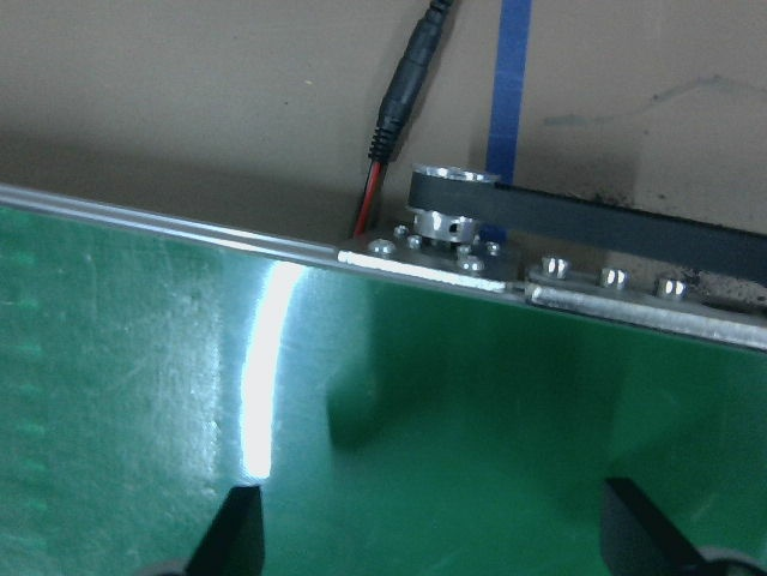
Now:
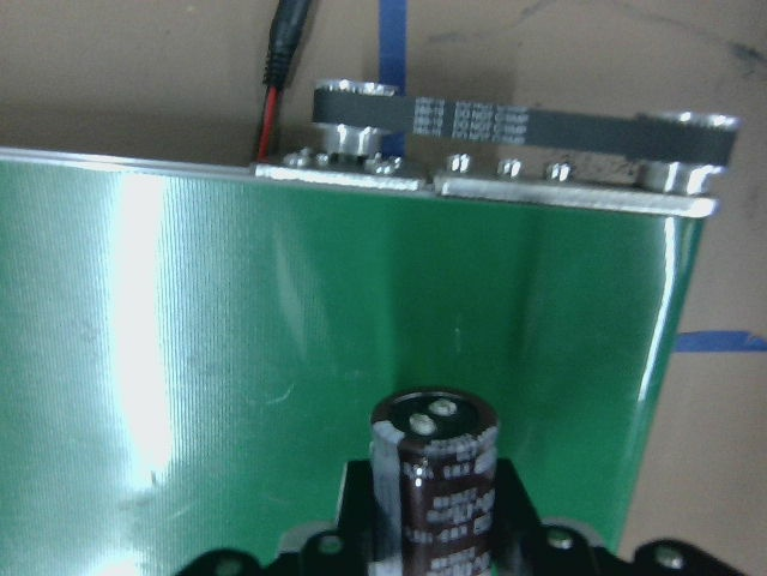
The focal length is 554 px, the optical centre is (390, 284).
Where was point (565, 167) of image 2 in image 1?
[680, 285]
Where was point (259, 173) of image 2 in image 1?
[342, 259]
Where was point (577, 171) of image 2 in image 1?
[699, 284]
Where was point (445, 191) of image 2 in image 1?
[534, 299]
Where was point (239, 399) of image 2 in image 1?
[297, 480]
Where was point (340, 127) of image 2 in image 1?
[435, 214]
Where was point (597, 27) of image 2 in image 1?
[740, 117]
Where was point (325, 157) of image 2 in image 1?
[417, 240]
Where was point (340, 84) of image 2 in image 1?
[438, 171]
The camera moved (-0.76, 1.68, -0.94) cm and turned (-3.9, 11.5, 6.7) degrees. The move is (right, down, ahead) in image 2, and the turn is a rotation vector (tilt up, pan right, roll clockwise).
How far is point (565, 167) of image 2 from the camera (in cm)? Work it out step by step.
Same point in image 1: (680, 285)
Lens distortion: small
With the camera's turn undone = (680, 285) rotated by (3.9, -11.5, -6.7) degrees = (547, 223)
Shift in y = 223 − 167 = 56 px
Pixels from centre = 223 − 284 = -61 px
Depth = (focal length × move down − pixels from centre × move ahead) ÷ shift = (554 × 1.68 − (-61) × (-0.94)) ÷ 56 = (930.72 − 57.34) ÷ 56 = 873.38 ÷ 56 = 15.6 cm
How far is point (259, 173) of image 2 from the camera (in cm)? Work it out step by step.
Same point in image 1: (342, 259)
Lens distortion: small
With the camera's turn undone = (342, 259) rotated by (3.9, -11.5, -6.7) degrees = (221, 232)
Shift in y = 232 − 173 = 59 px
Pixels from centre = 232 − 284 = -52 px
Depth = (focal length × move down − pixels from centre × move ahead) ÷ shift = (554 × 1.68 − (-52) × (-0.94)) ÷ 59 = (930.72 − 48.88) ÷ 59 = 881.84 ÷ 59 = 14.9 cm
